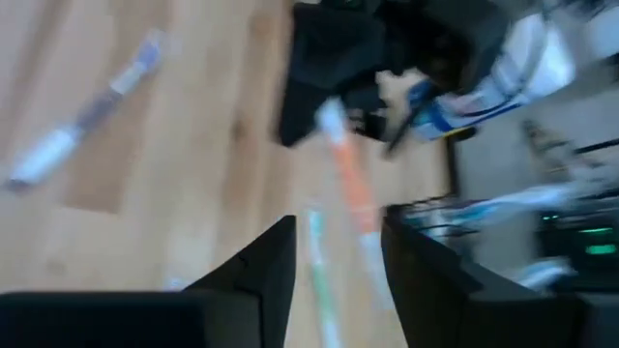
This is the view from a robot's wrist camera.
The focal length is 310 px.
Q: Gripper needs to go left or right to reach the plastic-wrapped toothbrush at pixel (44,159)?
A: Left, judging by the image.
Q: Please estimate how far the plastic-wrapped toothbrush at pixel (44,159) lies ahead of the gripper tips along its pointing axis. Give it in mm.
A: Close to 150 millimeters.
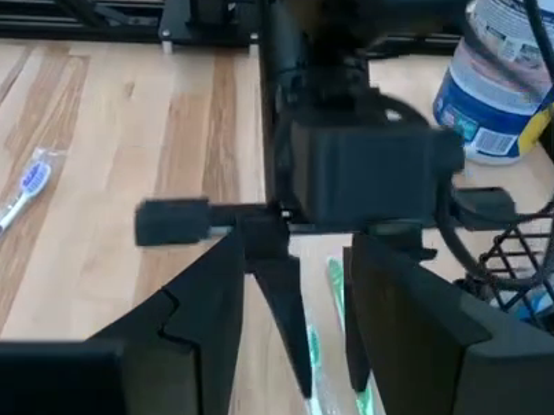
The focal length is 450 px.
Q: Gripper needs to go left or right to reach the toothbrush at pixel (37,175)?
A: Left, judging by the image.
Q: Please estimate how far the toothbrush at pixel (37,175) lies ahead of the gripper tips along its pointing axis. Give it in mm.
A: Close to 268 millimeters.
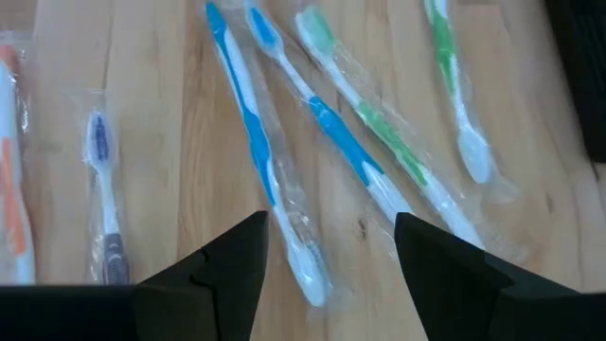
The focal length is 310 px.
Q: Gripper needs to go left or right to reach the blue-bristled toothbrush at pixel (385,194)?
A: Right, judging by the image.
Q: Please estimate how far the blue-bristled toothbrush at pixel (385,194) lies ahead of the gripper tips along its pointing axis. Give it in mm.
A: Close to 61 millimeters.
